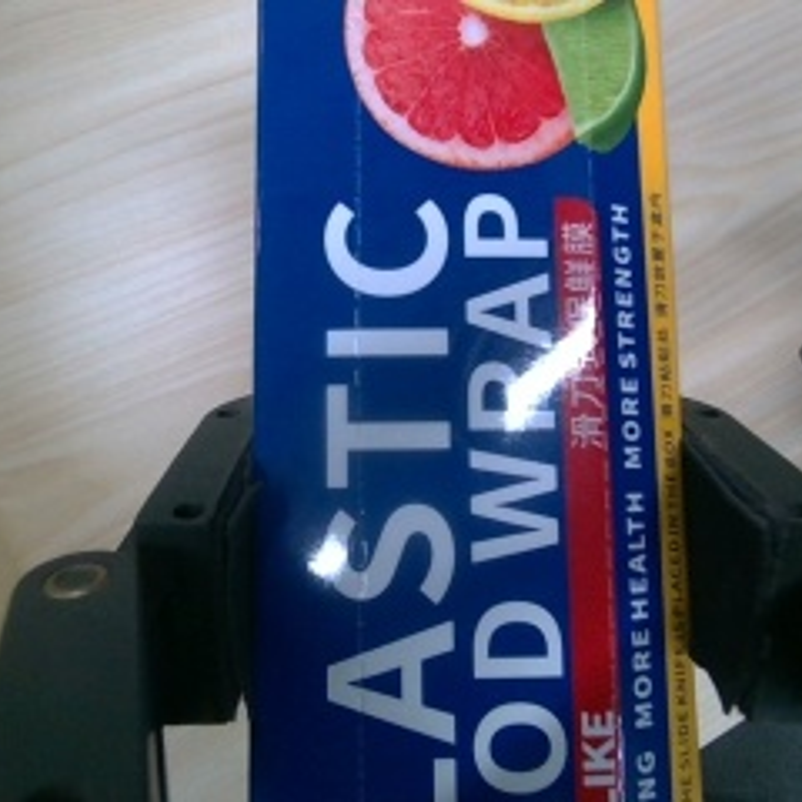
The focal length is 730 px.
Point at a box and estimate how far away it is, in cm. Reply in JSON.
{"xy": [456, 416], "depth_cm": 8.7}
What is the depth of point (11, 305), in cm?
27.8
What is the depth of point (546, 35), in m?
0.093
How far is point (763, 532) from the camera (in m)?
0.070
